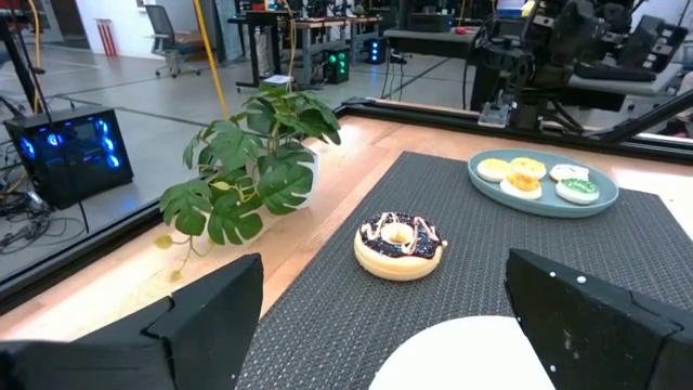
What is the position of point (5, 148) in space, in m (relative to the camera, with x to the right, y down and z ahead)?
(-2.203, -0.320, 2.228)

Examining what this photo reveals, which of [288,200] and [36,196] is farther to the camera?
[36,196]

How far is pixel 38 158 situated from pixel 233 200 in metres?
2.20

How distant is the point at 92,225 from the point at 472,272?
2.10 meters

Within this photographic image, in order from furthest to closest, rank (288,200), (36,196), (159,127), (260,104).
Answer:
(159,127), (36,196), (260,104), (288,200)

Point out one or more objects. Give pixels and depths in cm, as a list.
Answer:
- potted green plant (255, 163): 34.9 cm
- chocolate-iced donut (400, 246): 31.7 cm

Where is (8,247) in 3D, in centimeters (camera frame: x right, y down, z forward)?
(-161.1, 22.9, 163.9)

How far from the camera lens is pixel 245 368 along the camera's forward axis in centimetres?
23.8

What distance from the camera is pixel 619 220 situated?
0.42 meters

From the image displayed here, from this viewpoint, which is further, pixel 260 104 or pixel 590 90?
pixel 590 90

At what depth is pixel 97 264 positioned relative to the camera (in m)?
0.33

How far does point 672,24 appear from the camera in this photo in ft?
1.39

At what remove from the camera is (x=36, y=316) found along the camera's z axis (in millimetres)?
273

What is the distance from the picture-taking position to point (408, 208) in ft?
1.42

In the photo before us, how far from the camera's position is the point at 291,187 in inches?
13.24

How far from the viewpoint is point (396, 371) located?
0.716ft

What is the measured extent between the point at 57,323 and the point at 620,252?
1.703 feet

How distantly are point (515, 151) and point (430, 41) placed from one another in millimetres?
705
